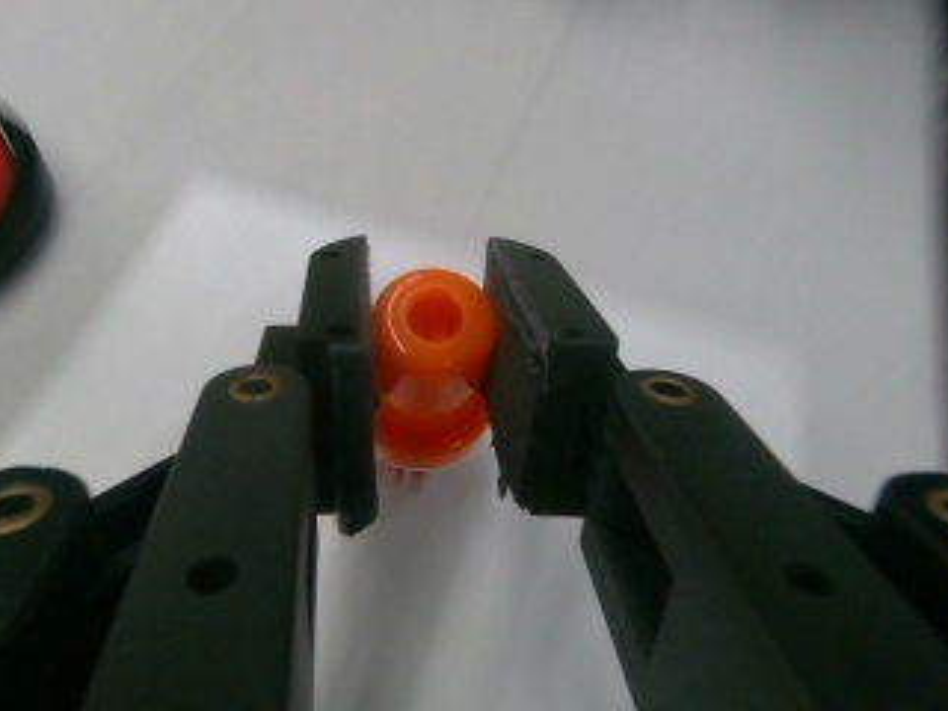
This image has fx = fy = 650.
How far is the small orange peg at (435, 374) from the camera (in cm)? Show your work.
True size: about 3.3 cm
Edge pixels: (435, 271), (435, 466)
Size in pixels = 466 - 271 = 195 px
Depth = focal length * true size / size in pixels = 650 * 3.3 / 195 = 11.0 cm
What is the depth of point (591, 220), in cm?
15.7
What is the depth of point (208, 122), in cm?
17.1
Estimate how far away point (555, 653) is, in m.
0.108
